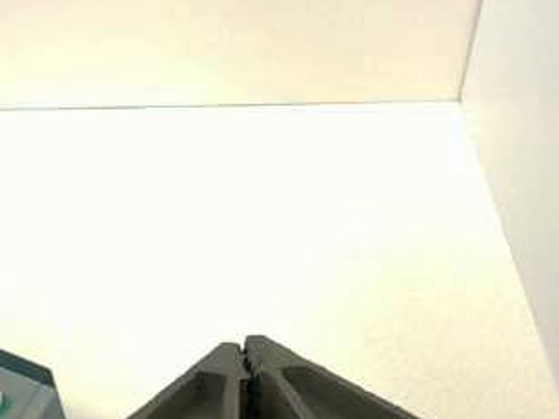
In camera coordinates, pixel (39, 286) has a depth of 0.563 metres.
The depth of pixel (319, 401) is 0.108 metres.
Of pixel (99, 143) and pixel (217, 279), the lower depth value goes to pixel (217, 279).
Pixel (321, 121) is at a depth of 0.724 metres.
